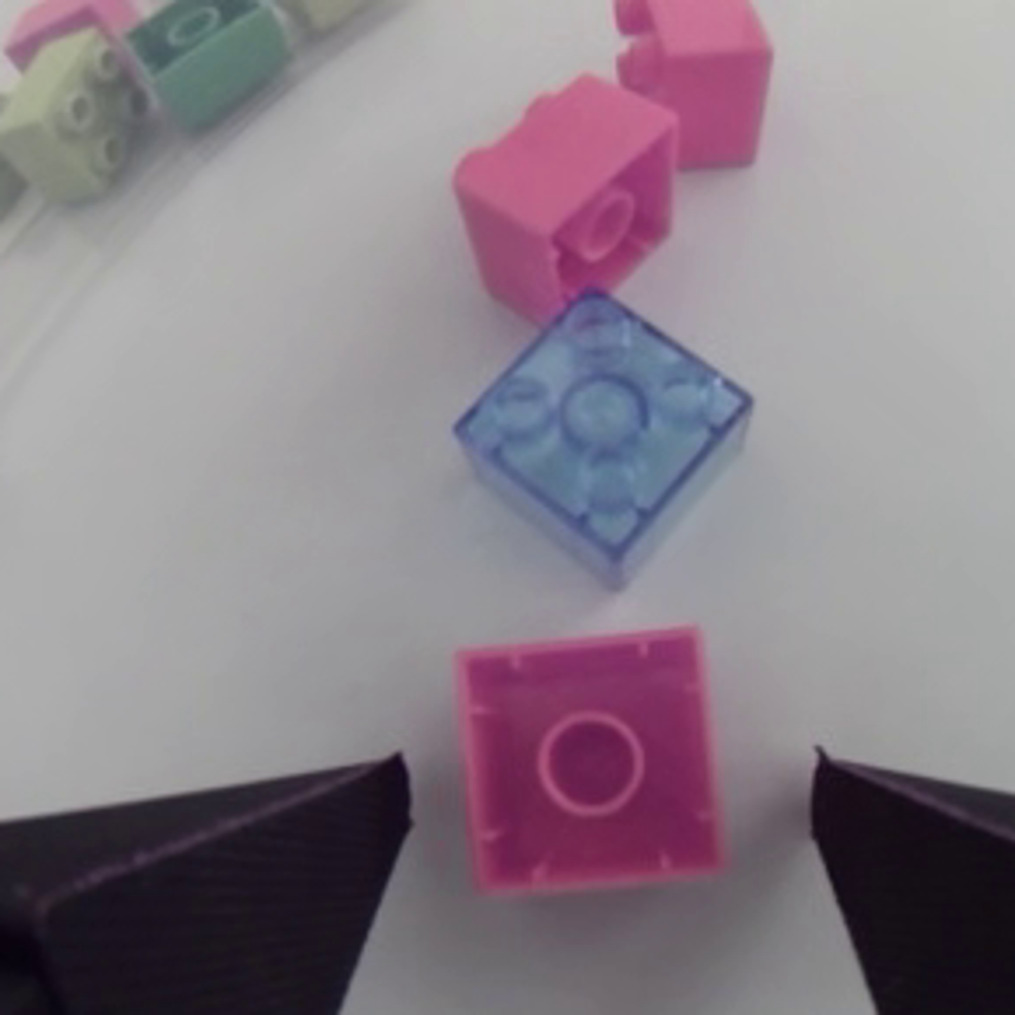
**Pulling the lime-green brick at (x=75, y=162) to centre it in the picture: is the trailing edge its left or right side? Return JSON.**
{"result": "left"}

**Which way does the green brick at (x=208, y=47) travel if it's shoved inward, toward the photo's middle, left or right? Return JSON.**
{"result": "right"}

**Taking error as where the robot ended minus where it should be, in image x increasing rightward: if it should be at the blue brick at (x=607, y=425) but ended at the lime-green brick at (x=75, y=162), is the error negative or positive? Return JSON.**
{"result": "negative"}

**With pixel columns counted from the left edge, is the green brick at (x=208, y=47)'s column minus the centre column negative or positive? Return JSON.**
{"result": "negative"}

